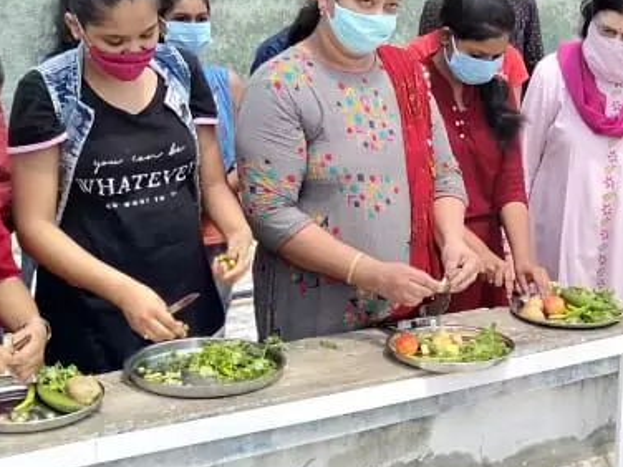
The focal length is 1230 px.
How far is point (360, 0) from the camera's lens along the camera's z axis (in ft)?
9.51

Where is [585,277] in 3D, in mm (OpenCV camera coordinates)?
(874, 141, 3850)

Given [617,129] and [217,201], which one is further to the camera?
[617,129]

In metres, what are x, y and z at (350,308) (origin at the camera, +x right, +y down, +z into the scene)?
(0.10, 0.20, 3.23)

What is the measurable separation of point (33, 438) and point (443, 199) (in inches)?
48.8

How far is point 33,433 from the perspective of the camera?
8.00 ft

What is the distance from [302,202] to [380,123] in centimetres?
27

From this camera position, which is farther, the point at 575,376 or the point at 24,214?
the point at 575,376

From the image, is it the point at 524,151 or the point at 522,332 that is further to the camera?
the point at 524,151

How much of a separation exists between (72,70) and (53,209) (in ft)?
1.00

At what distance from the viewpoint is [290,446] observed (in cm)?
272

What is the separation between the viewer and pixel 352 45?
2.94m

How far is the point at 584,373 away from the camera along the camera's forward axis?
322 centimetres

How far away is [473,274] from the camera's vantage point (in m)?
3.00

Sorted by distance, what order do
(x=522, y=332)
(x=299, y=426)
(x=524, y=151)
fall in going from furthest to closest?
(x=524, y=151) > (x=522, y=332) > (x=299, y=426)

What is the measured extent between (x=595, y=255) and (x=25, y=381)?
1.93 meters

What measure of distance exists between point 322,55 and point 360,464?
3.25 feet

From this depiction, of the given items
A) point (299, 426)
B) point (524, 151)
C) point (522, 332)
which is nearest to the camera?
point (299, 426)

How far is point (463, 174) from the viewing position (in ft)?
11.5

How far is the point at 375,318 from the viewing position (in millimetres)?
3276

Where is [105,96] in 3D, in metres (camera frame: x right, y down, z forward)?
(-0.45, -0.30, 2.77)

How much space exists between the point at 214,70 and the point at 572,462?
1815 mm

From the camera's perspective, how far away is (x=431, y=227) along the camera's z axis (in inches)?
125
